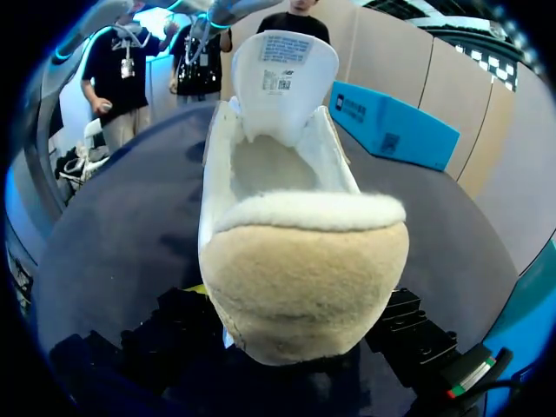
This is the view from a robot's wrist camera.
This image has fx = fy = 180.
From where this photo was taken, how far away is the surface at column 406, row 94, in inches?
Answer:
49.7
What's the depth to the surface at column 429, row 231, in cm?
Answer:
20.7
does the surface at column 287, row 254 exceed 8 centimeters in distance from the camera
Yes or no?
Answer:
No
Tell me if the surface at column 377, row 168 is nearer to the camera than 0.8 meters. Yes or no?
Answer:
Yes
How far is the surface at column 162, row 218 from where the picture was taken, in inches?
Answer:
6.7
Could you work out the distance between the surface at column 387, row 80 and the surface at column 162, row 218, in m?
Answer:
2.001
